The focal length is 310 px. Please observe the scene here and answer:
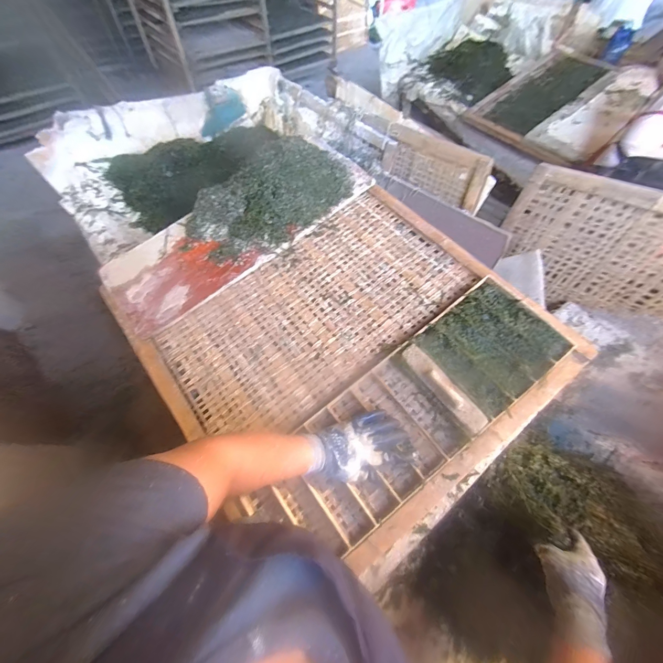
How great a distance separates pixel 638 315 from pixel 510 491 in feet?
2.09

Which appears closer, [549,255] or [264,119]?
[549,255]

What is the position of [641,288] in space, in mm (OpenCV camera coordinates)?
(821, -113, 816)

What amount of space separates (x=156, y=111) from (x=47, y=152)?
45.3cm

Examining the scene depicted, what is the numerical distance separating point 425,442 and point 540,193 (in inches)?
30.52

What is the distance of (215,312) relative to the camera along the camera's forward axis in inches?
31.76

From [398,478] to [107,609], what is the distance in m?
0.54

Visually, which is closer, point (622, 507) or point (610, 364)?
point (622, 507)

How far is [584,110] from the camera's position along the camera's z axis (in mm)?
1594

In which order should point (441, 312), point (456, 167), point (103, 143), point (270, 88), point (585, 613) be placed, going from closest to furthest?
1. point (585, 613)
2. point (441, 312)
3. point (456, 167)
4. point (103, 143)
5. point (270, 88)

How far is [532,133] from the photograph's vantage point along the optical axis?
1.57 metres

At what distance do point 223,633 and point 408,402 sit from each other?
526mm

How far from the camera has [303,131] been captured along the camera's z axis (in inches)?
55.05

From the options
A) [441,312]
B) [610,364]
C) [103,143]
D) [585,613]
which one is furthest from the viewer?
[103,143]

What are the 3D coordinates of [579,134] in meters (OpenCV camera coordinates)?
(1.205, -0.958, 1.493)

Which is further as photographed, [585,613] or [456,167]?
[456,167]

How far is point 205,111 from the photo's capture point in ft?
4.70

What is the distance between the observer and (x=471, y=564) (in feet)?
1.90

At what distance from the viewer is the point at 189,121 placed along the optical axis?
144.3cm

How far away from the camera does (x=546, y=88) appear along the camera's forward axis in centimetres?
180.0

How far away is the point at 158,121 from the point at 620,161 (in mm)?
1912

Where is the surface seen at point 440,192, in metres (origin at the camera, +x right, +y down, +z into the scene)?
(0.376, -0.480, 1.064)

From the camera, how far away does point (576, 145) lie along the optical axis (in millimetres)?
1481
